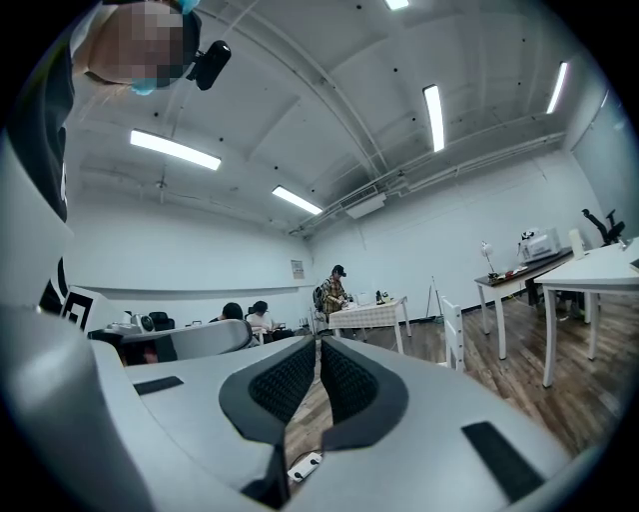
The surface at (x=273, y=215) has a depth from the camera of 3.56 metres.
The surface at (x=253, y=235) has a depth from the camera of 3.39 metres.
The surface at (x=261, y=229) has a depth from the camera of 3.63 metres.
